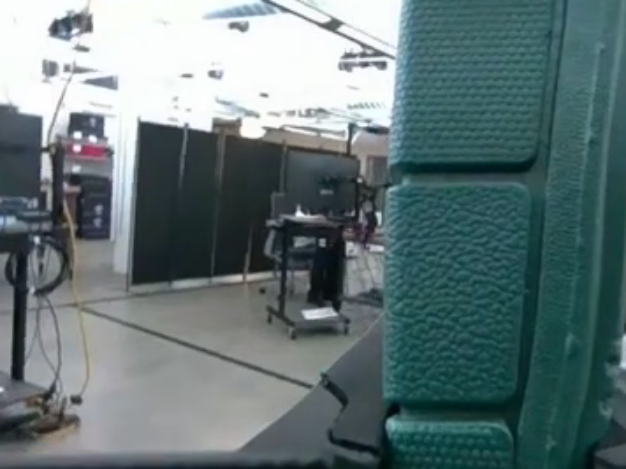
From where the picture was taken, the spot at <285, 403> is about 319 cm away.
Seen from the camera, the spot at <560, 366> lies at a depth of 6 cm.
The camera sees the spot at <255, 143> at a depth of 529 cm.
